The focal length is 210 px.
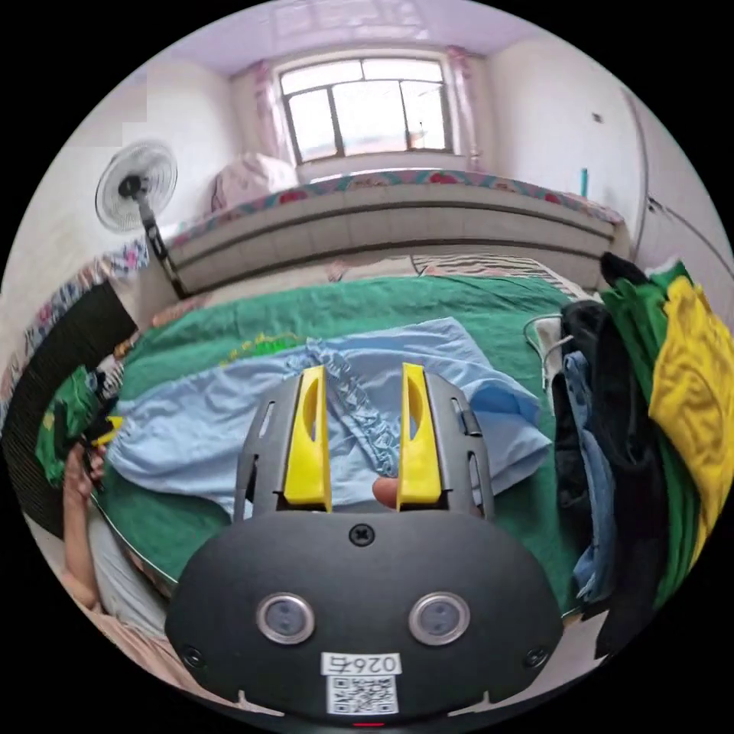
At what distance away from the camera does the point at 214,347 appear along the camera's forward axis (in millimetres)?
762

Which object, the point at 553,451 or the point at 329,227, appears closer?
the point at 553,451

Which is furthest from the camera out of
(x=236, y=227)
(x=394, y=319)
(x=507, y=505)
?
(x=236, y=227)

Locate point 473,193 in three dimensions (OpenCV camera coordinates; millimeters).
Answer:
(893, -1549, 1340)

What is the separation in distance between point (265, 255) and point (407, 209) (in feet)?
4.28

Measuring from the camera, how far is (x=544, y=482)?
331 mm

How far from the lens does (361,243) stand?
5.582 feet

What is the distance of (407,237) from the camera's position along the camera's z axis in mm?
1682

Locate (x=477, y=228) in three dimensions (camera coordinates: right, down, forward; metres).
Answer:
(1.004, -1.352, 1.600)

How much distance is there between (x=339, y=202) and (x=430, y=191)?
2.469 ft

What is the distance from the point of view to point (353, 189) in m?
1.33

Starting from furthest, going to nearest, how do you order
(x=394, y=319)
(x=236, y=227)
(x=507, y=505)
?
(x=236, y=227) → (x=394, y=319) → (x=507, y=505)

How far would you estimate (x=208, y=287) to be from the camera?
175.1 cm

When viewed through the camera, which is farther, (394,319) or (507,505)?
(394,319)

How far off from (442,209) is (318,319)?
1.63 metres

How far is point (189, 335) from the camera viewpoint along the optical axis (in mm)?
852

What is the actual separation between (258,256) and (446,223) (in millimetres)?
1722

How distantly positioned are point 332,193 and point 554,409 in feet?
6.28

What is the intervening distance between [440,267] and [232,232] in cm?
177.1

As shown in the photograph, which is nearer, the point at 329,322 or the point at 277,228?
the point at 329,322

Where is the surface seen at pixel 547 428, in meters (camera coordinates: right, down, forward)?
(0.421, 0.129, 0.400)

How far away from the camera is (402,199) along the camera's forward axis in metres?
1.42

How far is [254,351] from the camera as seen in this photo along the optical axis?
0.70 m
